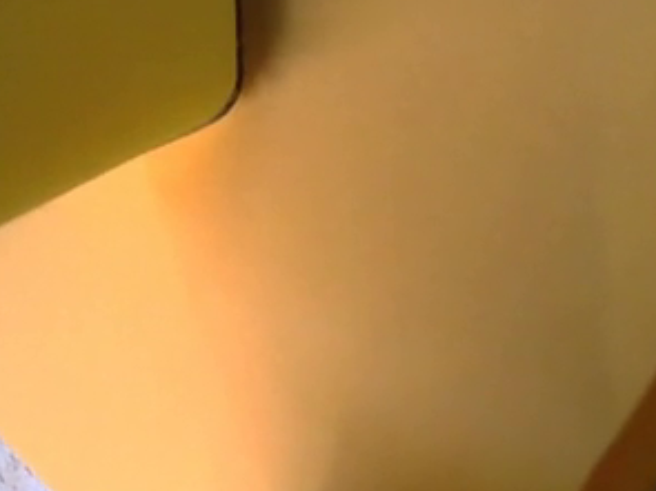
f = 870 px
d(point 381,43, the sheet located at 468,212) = 1.5 centimetres
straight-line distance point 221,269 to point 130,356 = 2.1 centimetres
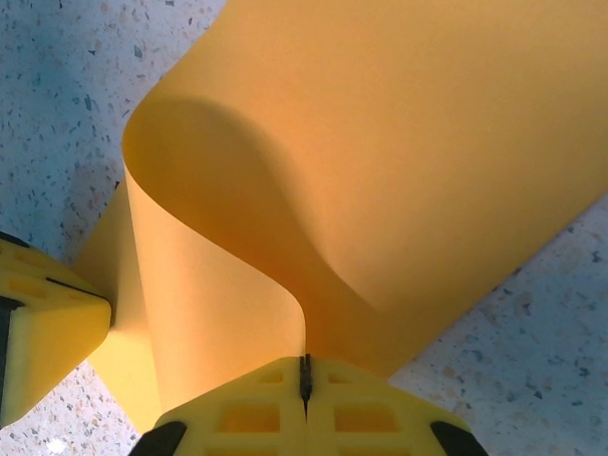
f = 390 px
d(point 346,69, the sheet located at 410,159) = 2.6 centimetres
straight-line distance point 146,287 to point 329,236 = 5.5 centimetres
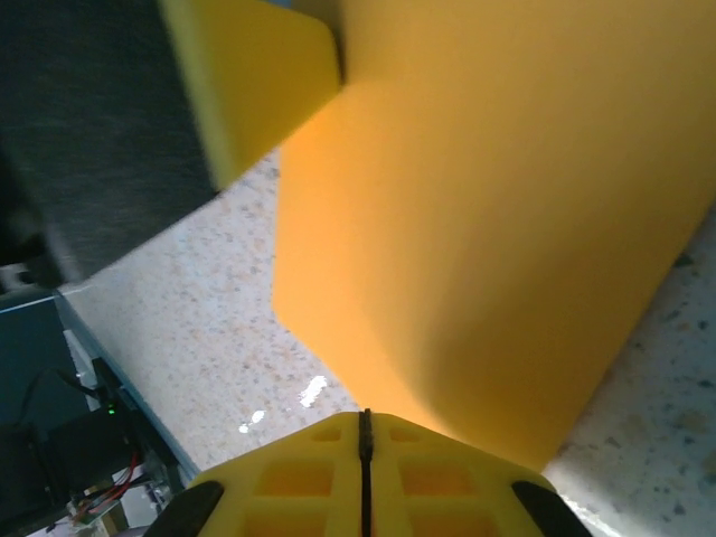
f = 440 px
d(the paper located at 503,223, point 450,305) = 2.4 centimetres
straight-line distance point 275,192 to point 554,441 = 9.9 centimetres
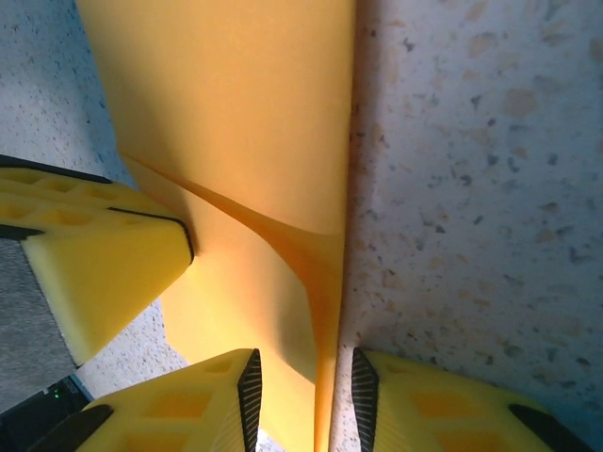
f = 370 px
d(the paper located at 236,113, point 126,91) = 5.5 centimetres
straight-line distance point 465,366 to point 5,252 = 9.8 centimetres
